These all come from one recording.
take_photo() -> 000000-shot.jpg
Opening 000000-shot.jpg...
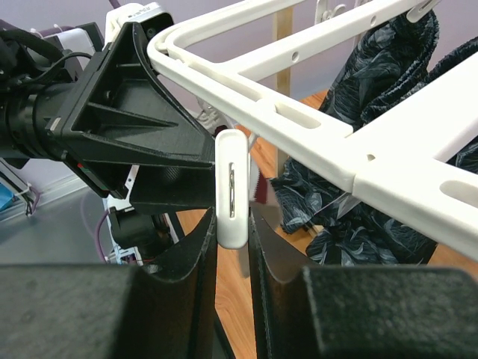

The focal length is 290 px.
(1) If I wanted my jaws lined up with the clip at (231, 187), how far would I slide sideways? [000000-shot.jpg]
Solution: The left/right gap between the gripper fingers and the clip at (231, 187) measures 0.1 cm to the left.
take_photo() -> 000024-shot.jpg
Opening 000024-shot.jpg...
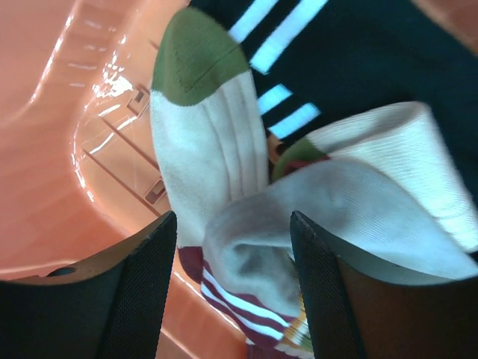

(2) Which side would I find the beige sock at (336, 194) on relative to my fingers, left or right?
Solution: The side of the gripper that the beige sock at (336, 194) is on is the right.
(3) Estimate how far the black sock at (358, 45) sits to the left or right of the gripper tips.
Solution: Seen from the wrist camera, the black sock at (358, 45) is offset from the fingertips by 6.1 cm to the right.
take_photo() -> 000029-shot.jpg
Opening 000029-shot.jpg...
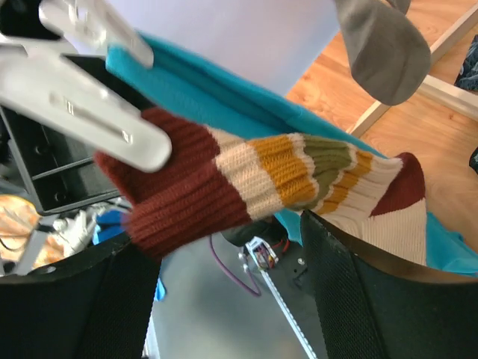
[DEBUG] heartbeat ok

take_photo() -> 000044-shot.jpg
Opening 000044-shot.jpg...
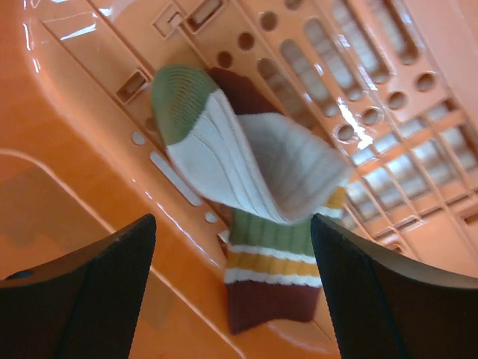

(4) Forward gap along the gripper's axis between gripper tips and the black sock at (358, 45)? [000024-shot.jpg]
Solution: Along the gripper's pointing direction, the black sock at (358, 45) lies ahead of the fingertips by 5.9 cm.
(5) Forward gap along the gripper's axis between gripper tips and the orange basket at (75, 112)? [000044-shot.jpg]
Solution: Projected onto the approach axis, the distance from the fingertips to the orange basket at (75, 112) comes to 7.7 cm.
